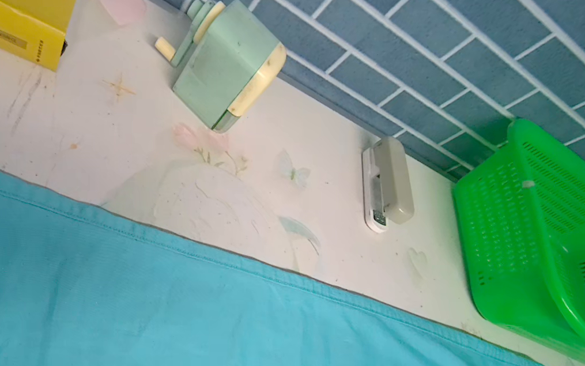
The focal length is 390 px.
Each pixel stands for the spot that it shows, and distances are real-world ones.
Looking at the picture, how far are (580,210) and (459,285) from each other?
0.954ft

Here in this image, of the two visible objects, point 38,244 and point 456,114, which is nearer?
point 38,244

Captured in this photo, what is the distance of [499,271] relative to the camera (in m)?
0.526

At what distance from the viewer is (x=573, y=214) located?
74.5cm

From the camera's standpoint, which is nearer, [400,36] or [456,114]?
[400,36]

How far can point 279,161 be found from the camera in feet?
1.377

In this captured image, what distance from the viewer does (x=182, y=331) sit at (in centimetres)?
26.9

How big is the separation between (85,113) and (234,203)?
0.148 metres

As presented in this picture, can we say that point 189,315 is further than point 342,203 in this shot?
No

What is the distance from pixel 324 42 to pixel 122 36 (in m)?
0.232

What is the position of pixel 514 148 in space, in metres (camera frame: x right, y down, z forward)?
(0.251, -0.032, 0.565)

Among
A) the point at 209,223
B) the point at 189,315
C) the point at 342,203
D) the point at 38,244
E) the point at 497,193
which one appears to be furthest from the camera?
the point at 497,193

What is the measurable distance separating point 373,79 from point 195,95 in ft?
0.823

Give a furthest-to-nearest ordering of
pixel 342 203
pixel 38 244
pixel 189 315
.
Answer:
pixel 342 203 → pixel 189 315 → pixel 38 244

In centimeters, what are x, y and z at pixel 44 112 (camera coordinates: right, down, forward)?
(-18.4, -5.2, 26.2)

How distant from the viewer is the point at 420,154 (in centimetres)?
63.6

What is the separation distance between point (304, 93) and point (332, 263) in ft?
0.709

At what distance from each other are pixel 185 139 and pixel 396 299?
0.282m

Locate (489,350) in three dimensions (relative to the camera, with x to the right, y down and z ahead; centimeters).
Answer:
(22.7, 19.2, 52.6)

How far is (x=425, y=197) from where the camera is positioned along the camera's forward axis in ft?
1.932

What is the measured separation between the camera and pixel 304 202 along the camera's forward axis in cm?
42.0

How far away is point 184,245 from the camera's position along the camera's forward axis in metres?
0.300

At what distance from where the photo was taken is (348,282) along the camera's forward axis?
41.6cm
